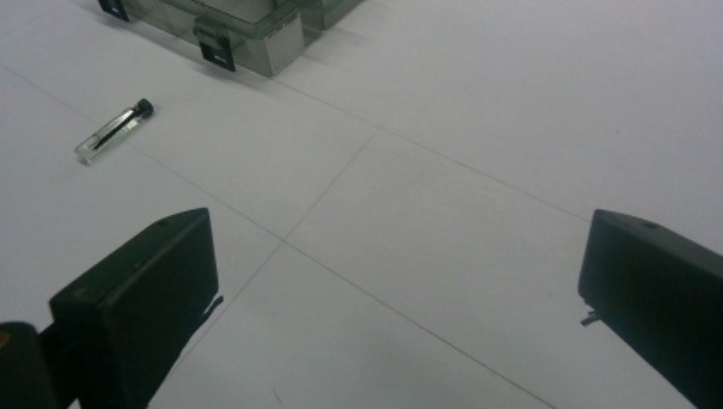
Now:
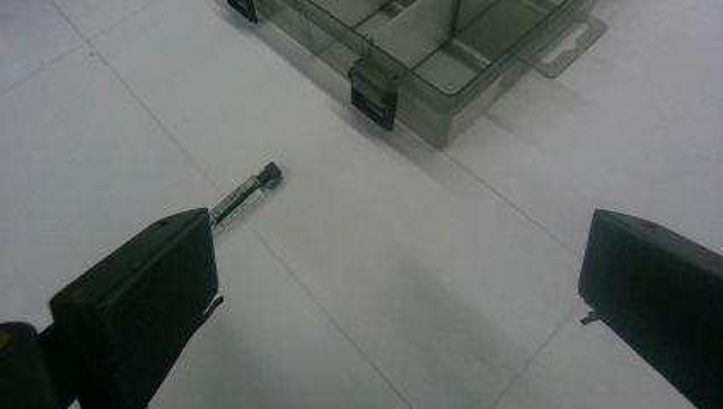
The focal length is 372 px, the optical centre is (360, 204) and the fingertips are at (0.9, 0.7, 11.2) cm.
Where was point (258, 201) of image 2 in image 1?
[134, 127]
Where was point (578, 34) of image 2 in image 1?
out of view
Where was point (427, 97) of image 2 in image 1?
[243, 31]
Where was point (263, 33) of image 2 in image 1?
[135, 28]
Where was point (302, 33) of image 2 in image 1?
[166, 23]
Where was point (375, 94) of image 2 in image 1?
[211, 39]
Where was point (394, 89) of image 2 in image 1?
[225, 34]
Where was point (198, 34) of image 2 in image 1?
[80, 34]
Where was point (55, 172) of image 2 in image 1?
out of view
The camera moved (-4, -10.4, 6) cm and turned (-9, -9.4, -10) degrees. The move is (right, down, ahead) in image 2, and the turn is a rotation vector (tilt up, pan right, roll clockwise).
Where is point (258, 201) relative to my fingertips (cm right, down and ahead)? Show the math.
In image 1: (134, 127)
Lens distortion: small
Corrected for the turn = (134, 127) rotated by (9, 9.4, 10) degrees = (222, 40)
Disparity in y = 40 - 201 = -161 px
Pixels from centre = 40 - 204 = -164 px
Depth = (focal length * move down - pixels from centre * move ahead) / disparity = (372 * (-10.4) - (-164) * 6) / (-161) = (-3868.8 - (-984)) / (-161) = -2884.8 / (-161) = 17.9 cm
Right of the camera = (x - centre x) * depth / focal length = (258 - 360) * 17.9 / 372 = -4.9 cm
Down from the camera = (y - centre y) * depth / focal length = (201 - 204) * 17.9 / 372 = -0.1 cm
From the fingertips = (right, down, depth) - fingertips = (-4.9, -0.1, 17.9) - (0.9, 0.7, 11.2) = (-5.8, -0.8, 6.7) cm
If I closed now, would that point be between the fingertips? no
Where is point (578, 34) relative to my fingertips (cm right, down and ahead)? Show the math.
In image 1: out of view, so can't triangulate
Depth by eye ~ 16.8 cm
Right of the camera ~ 10.0 cm
Down from the camera ~ -7.7 cm
From the fingertips = (right, down, depth) - fingertips = (10.0, -7.7, 16.8) - (0.9, 0.7, 11.2) = (9.1, -8.4, 5.6) cm
If I closed now, would that point be between the fingertips? no
